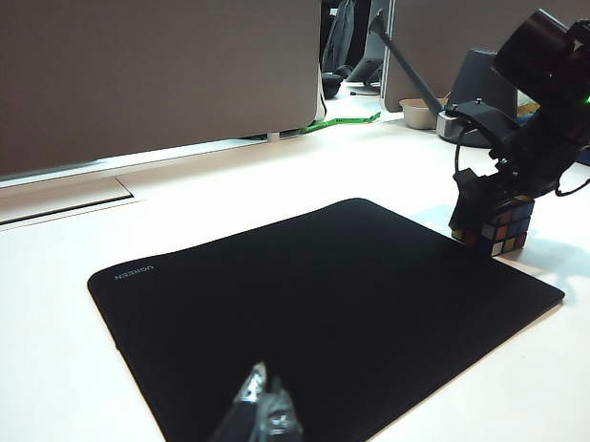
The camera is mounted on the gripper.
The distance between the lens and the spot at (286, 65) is 814 millimetres.
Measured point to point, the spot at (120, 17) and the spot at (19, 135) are 218 millimetres apart.
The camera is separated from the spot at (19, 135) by 618 millimetres.
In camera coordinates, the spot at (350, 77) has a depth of 1422 millimetres.
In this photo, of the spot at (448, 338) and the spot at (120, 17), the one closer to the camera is the spot at (448, 338).
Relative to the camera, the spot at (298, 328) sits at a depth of 356 millimetres.
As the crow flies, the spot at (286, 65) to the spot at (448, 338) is 621 millimetres.
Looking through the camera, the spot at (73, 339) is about 352 millimetres away.
